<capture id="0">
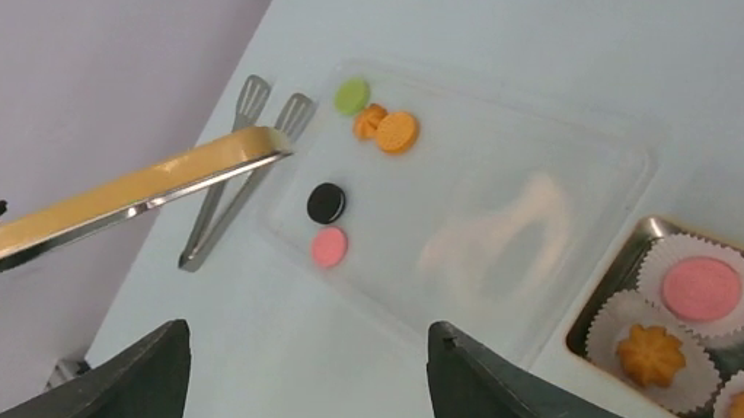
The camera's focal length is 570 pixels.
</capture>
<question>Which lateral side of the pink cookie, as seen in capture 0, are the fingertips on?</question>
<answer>left</answer>
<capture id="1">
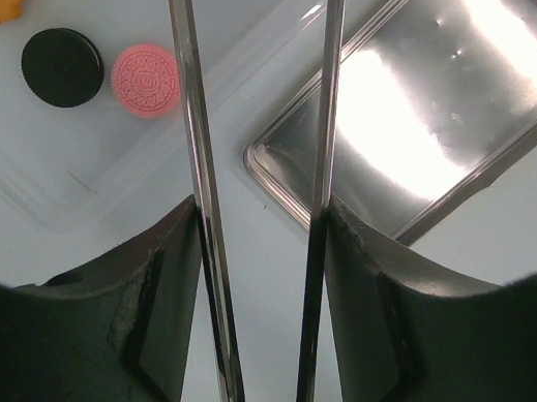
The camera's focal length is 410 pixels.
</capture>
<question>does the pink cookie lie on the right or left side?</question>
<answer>left</answer>
